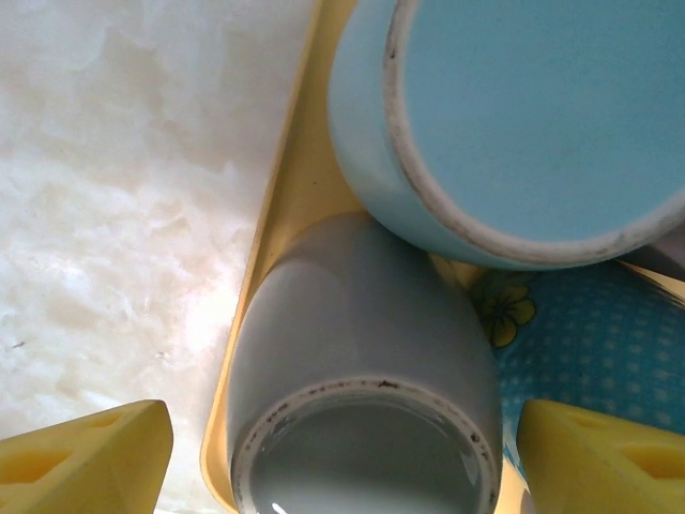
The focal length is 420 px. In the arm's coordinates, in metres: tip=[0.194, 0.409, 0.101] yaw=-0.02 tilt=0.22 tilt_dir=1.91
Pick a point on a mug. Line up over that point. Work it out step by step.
Mug: at (365, 407)
Going straight down, the gripper lands at: (345, 420)
Gap right in the image ~ 0.005 m
Gap up in the image ~ 0.013 m
Image right, in the arm's axes = (cos(yaw), sin(yaw)) = (cos(-0.02), sin(-0.02)) = (1.000, -0.020)
Image up, in the arm's axes = (-sin(yaw), cos(yaw)) = (0.020, 1.000)
Move = gap right * image right + gap up * image up = 0.005 * (1.000, -0.020) + 0.013 * (0.020, 1.000) = (0.005, 0.013) m
Target = tip + move = (0.194, 0.409) + (0.005, 0.013) = (0.199, 0.422) m
Length of the move = sqrt(0.005**2 + 0.013**2) = 0.014 m
Lined up before the move (within 0.02 m)? 0.014 < 0.02, so yes
